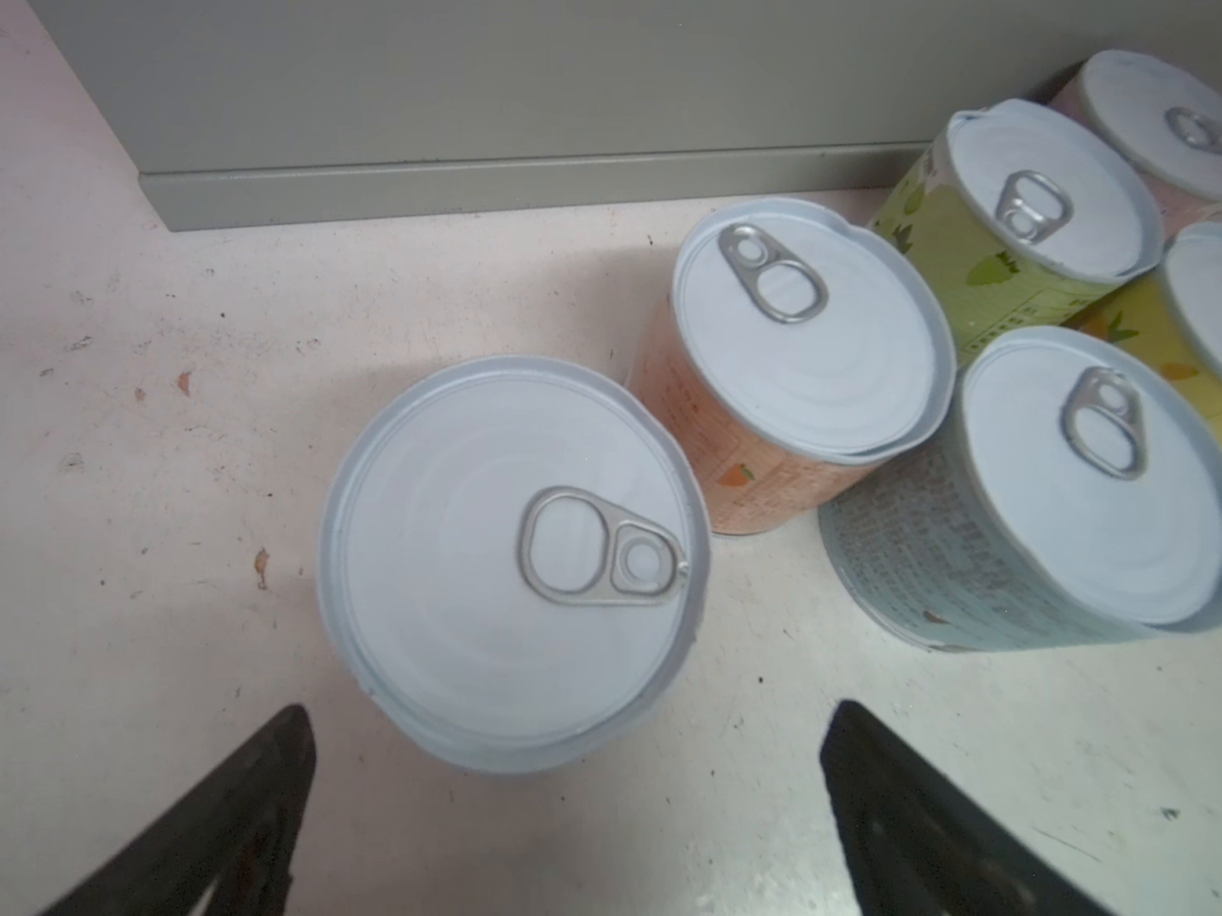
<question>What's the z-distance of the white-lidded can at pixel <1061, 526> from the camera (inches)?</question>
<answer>4.8 inches</answer>
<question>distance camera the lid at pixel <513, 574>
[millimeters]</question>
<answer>100 millimeters</answer>
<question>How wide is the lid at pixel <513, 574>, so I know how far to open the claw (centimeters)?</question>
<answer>7.3 centimeters</answer>
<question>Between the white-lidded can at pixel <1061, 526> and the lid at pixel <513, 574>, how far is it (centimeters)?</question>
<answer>12.7 centimeters</answer>
